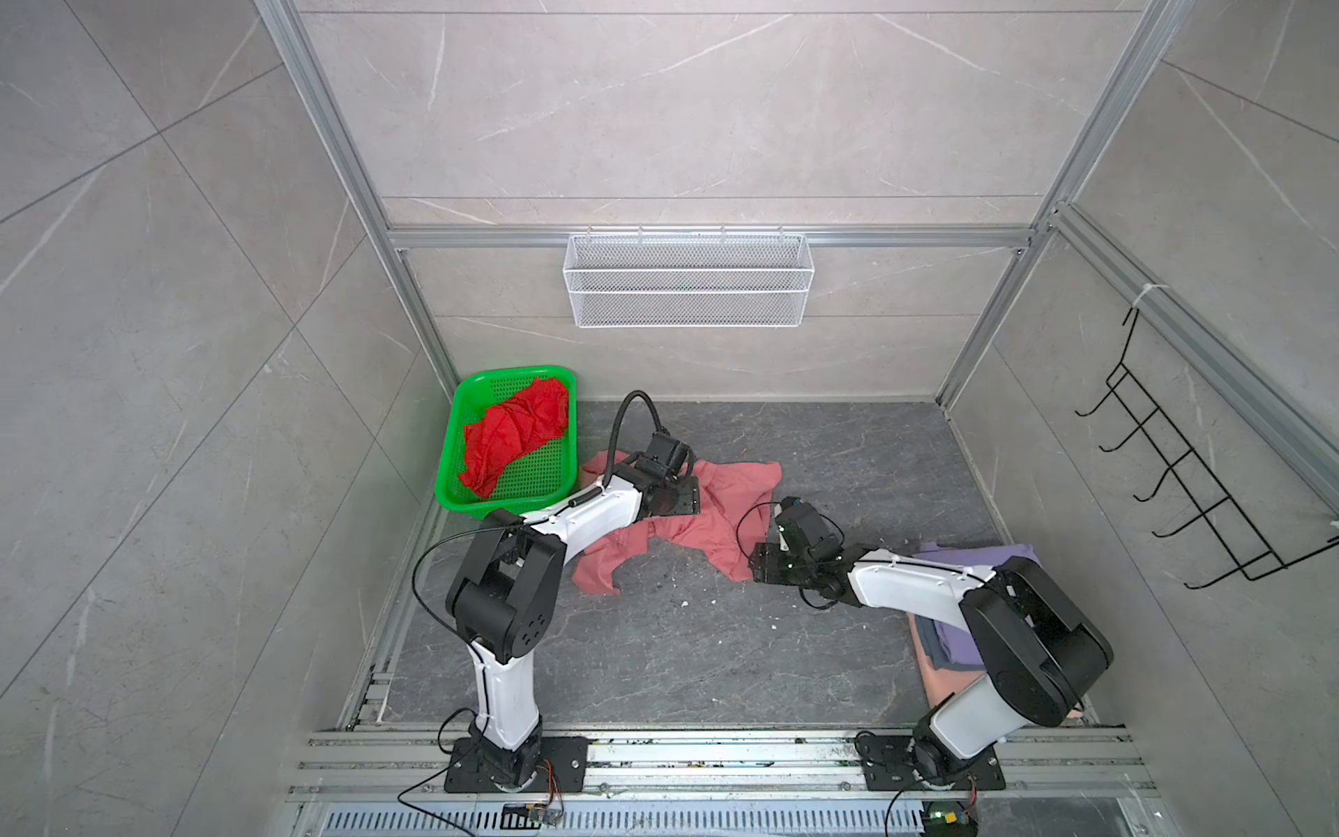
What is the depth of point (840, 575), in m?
0.667
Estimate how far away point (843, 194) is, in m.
0.887
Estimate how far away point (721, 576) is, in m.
0.941
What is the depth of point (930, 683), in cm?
81.2
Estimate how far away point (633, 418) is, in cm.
119.6
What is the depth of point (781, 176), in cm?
86.4
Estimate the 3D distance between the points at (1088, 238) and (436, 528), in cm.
127.4
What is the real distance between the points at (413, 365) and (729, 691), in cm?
89.3
